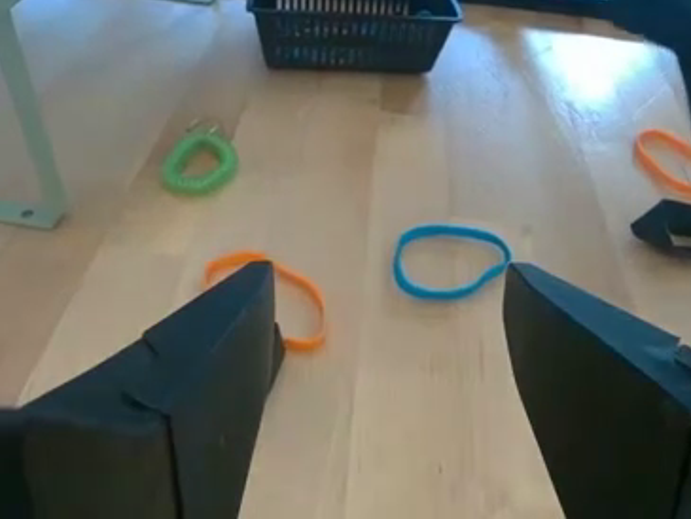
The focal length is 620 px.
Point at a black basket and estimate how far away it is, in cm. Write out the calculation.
Position in the image: (356, 16)
Edge pixels: (250, 9), (460, 19)
Size in the image = √((460 - 250)² + (19 - 9)²) = 210 px
True size ≈ 14.8 cm
Distance from the camera = focal length · true size / size in the image = 620 · 14.8 / 210 = 43.7 cm
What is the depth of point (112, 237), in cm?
32.7
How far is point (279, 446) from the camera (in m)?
0.25
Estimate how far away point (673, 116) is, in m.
0.46
